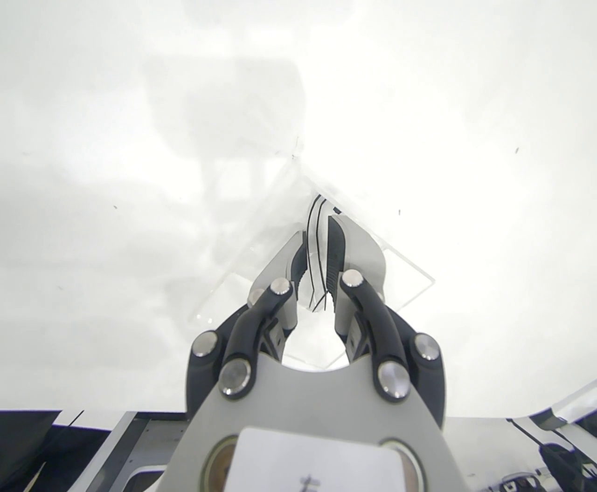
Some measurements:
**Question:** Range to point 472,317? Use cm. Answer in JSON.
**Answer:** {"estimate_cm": 20.1}

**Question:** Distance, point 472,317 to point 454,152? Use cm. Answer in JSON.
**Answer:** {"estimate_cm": 16.8}

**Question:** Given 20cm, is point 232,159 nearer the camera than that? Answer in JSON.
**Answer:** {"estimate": true}

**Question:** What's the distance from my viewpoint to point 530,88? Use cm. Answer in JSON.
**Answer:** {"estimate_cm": 11.1}

